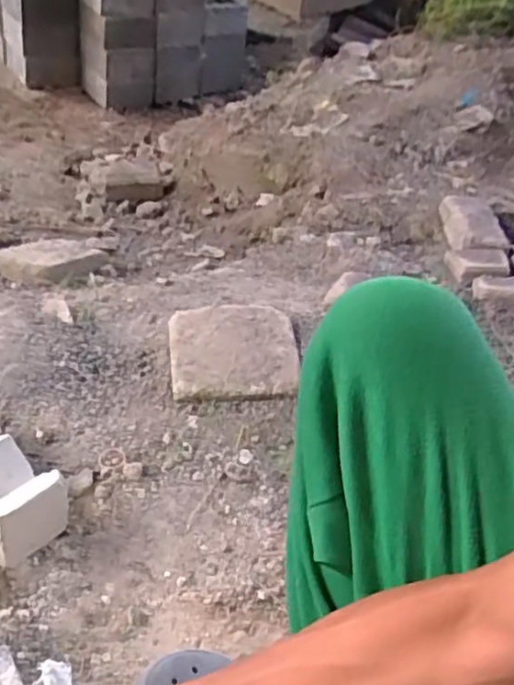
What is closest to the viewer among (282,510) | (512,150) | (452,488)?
(452,488)

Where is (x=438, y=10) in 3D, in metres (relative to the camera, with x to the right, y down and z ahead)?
(0.588, -1.049, 2.431)

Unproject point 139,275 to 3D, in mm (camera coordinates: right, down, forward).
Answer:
(-276, -145, 1626)

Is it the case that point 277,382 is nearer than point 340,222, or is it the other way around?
point 277,382

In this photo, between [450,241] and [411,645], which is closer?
[411,645]

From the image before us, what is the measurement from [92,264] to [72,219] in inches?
15.39

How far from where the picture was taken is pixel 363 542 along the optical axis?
0.435 meters

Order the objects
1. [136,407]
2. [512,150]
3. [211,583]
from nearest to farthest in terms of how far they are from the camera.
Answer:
[211,583] < [136,407] < [512,150]

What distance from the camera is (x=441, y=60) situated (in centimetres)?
215.0

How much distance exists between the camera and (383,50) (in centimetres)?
227.9

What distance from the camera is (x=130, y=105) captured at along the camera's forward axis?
251.6 centimetres

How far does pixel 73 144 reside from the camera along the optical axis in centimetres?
223.1

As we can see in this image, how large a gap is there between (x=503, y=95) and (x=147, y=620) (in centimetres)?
180.7

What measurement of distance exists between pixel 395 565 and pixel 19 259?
1.291 metres

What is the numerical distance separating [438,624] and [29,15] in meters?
2.343

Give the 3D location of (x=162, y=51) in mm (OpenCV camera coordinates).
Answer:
(-314, -921, 2396)

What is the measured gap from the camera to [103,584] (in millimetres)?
768

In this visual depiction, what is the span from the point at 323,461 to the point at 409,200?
1304 mm

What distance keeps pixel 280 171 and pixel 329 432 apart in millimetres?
1398

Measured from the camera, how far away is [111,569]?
78.5 cm

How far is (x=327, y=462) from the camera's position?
44.7 cm

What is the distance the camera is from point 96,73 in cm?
248.2

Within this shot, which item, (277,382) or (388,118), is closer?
(277,382)
